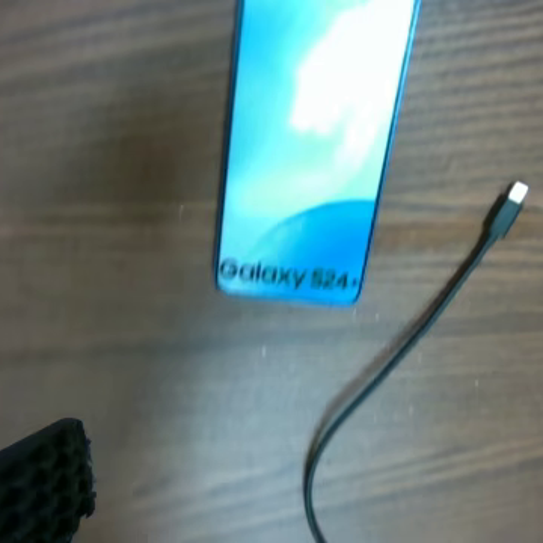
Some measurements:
[INFO] the phone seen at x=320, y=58 forward distance from tips along the tool axis: 0.161 m
[INFO] wrist-cam vertical offset from the gripper axis to the phone: up: 0.062 m
